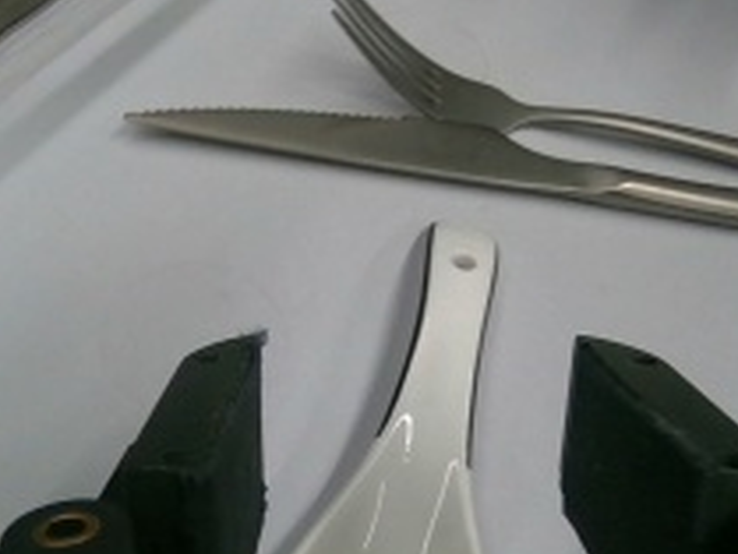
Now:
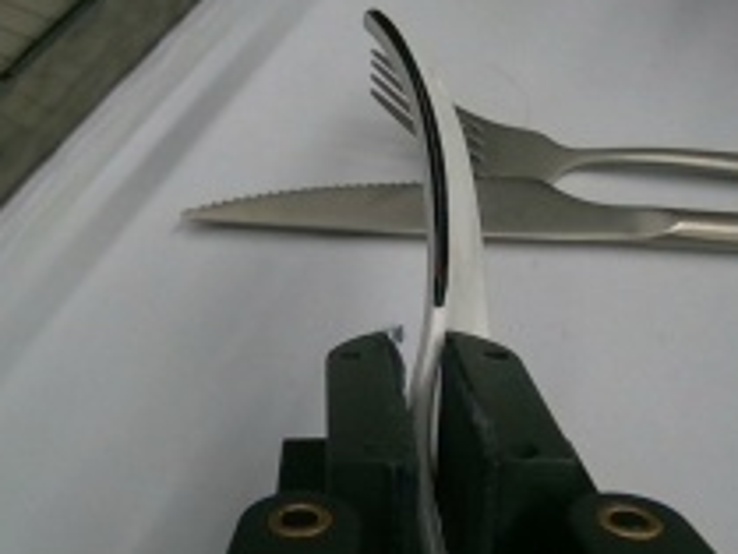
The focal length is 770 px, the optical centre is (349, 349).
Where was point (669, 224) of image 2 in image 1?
[617, 182]
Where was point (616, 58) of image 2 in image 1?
[575, 31]
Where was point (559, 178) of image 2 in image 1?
[513, 130]
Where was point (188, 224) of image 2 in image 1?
[131, 127]
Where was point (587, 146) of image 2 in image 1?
[543, 104]
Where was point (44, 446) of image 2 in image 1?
out of view
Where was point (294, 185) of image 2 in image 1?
[245, 107]
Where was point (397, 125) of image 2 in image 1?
[355, 64]
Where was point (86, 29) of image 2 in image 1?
out of view
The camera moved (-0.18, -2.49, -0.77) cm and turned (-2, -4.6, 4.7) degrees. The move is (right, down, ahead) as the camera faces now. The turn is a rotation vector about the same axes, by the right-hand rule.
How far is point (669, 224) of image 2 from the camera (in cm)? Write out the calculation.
In image 1: (617, 182)
Lens distortion: small
With the camera's turn undone = (617, 182) rotated by (2, 4.6, -4.7) degrees = (675, 123)
Disparity in y = 123 - 224 = -101 px
Pixels from centre = 123 - 349 = -226 px
Depth = (focal length * move down - pixels from centre * move ahead) / disparity = (770 * (-2.49) - (-226) * (-0.77)) / (-101) = (-1917.3 - 174.02) / (-101) = -2091.32 / (-101) = 20.7 cm
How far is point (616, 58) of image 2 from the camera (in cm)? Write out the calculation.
In image 1: (575, 31)
Lens distortion: small
With the camera's turn undone = (575, 31) rotated by (2, 4.6, -4.7) degrees = (619, -31)
Disparity in y = -31 - 58 = -89 px
Pixels from centre = -31 - 349 = -380 px
Depth = (focal length * move down - pixels from centre * move ahead) / disparity = (770 * (-2.49) - (-380) * (-0.77)) / (-89) = (-1917.3 - 292.6) / (-89) = -2209.9 / (-89) = 24.8 cm
